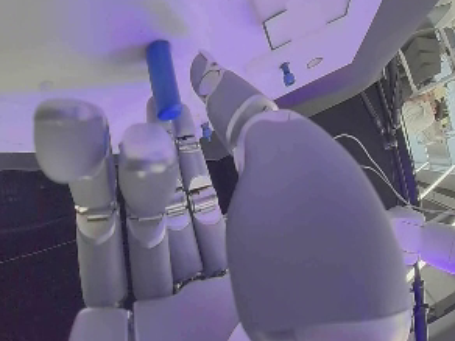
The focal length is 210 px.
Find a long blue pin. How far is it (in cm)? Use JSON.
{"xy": [159, 61], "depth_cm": 11.5}
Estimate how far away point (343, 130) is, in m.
0.723
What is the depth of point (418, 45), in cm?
142.0
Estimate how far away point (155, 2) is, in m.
0.100
